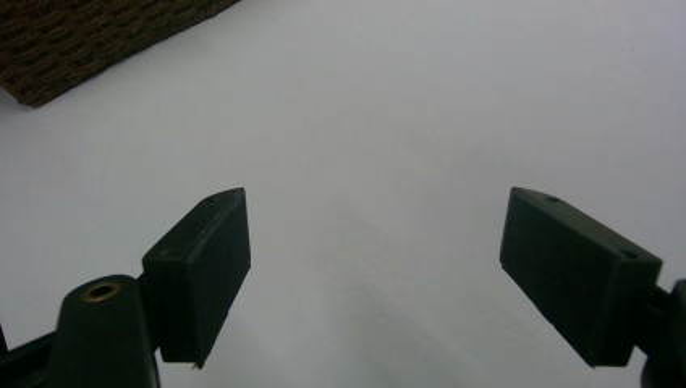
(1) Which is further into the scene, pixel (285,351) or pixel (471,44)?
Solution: pixel (471,44)
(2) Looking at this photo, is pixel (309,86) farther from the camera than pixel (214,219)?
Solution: yes
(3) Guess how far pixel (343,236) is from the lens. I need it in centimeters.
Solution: approx. 19.6 cm
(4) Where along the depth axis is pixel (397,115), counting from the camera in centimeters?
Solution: approx. 24.3 cm
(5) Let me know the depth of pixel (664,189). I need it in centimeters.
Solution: approx. 18.5 cm
